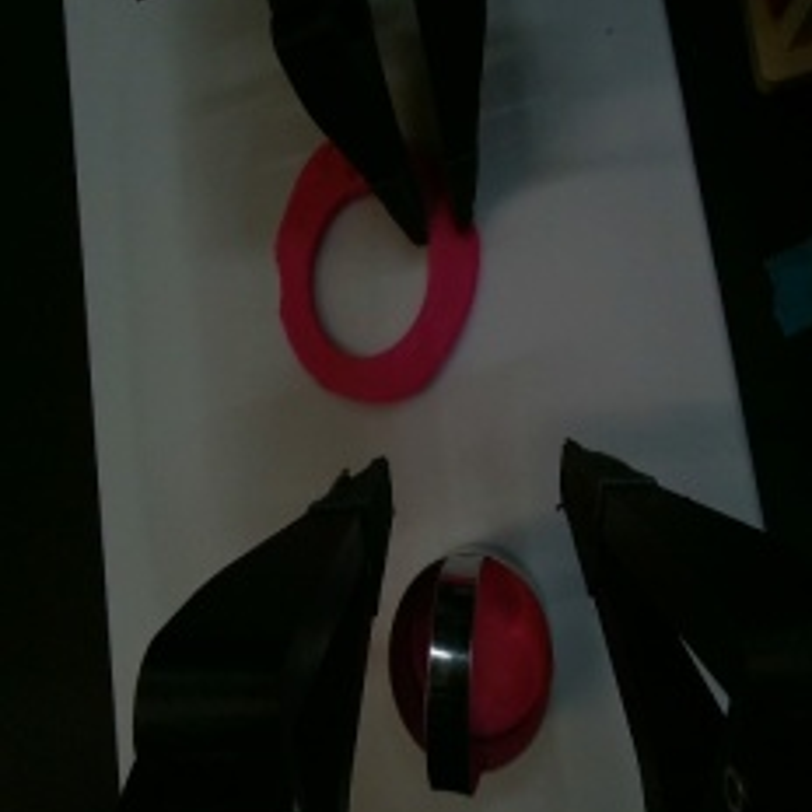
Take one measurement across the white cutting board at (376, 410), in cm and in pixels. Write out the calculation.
Real size ≈ 24.8 cm
Edges: (99, 431), (731, 385)
Size in pixels = √((731 − 99)² + (431 − 385)²) = 634 px
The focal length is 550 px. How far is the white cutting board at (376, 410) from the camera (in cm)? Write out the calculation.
Depth = focal length × real size / size in pixels = 550 × 24.8 / 634 = 21.5 cm
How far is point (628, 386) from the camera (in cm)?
19.5
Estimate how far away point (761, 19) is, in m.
0.193
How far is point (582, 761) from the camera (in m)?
0.189
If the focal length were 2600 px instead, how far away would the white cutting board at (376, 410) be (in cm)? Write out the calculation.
Depth = focal length × real size / size in pixels = 2600 × 24.8 / 634 = 101.7 cm
